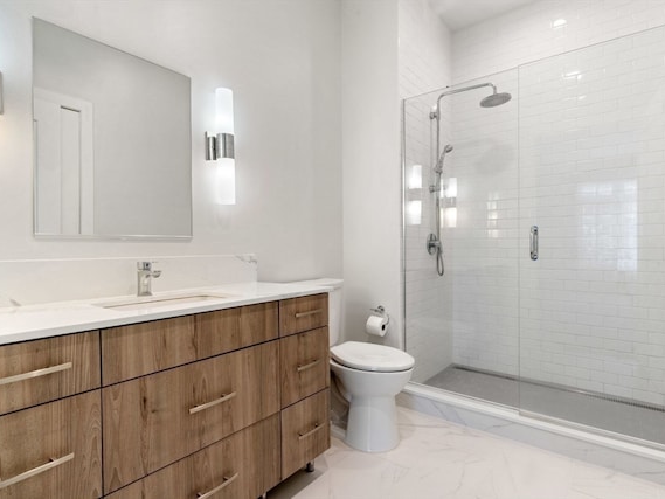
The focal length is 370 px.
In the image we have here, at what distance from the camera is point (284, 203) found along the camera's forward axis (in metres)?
2.19

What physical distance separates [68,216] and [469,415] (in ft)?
7.14

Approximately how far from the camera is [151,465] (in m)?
1.06

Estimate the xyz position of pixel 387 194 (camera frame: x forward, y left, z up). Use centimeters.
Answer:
(247, -37, 37)

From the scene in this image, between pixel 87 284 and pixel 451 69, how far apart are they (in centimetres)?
314

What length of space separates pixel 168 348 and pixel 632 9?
3480 mm

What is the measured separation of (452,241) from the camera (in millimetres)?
2667

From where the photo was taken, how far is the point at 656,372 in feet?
7.02

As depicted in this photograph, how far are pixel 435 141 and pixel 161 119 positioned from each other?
1.82 m

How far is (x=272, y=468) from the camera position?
55.7 inches

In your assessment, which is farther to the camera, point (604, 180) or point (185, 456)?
point (604, 180)

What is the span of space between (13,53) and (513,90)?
102 inches

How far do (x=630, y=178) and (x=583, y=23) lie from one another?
4.27 feet

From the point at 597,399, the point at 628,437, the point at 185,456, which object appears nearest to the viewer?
the point at 185,456

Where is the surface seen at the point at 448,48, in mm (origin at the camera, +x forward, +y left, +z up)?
(3119, -992, 1718)

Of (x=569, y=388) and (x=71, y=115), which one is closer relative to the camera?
(x=71, y=115)

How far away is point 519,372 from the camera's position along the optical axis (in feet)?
7.94

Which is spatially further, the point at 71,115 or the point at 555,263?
the point at 555,263

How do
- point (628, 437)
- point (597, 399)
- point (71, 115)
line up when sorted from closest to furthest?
point (71, 115) → point (628, 437) → point (597, 399)

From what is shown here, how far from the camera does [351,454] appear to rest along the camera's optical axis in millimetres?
1866

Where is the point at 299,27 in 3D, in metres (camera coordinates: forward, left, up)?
(2.30, 0.20, 1.38)

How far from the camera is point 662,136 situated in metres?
2.09

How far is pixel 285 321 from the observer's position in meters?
1.48
